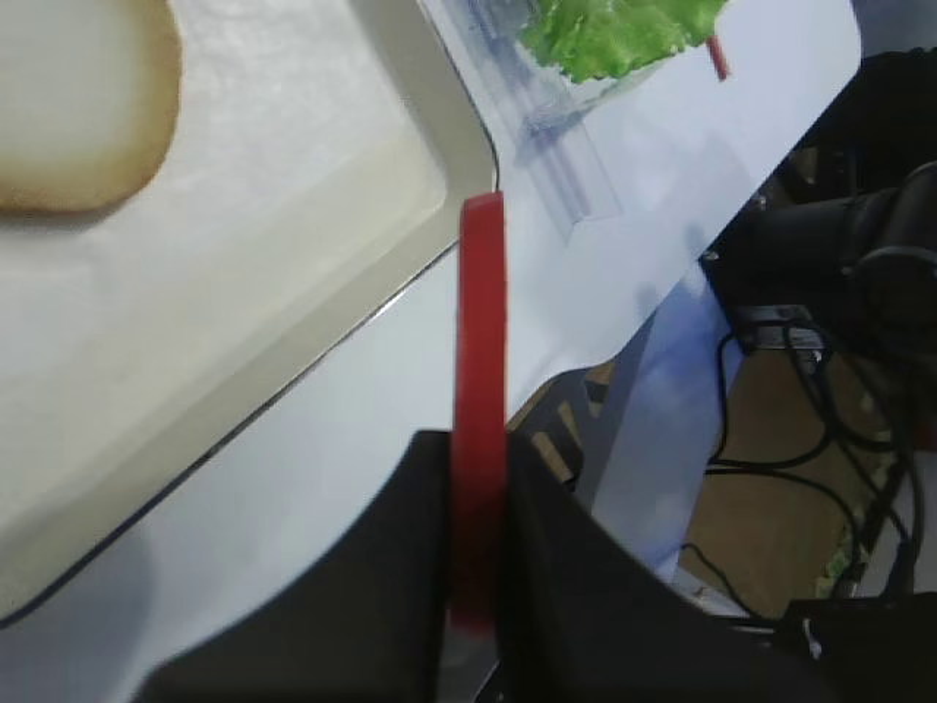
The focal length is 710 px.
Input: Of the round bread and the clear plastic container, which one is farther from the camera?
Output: It's the clear plastic container.
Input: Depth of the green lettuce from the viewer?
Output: Maybe 34.5 centimetres.
